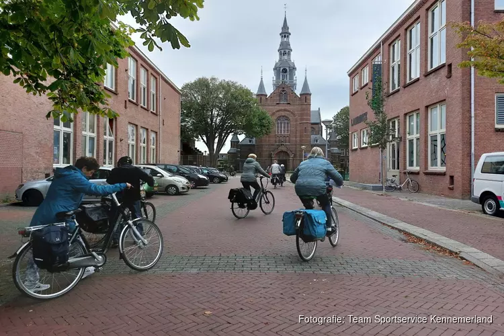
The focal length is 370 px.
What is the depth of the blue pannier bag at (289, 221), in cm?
544.5
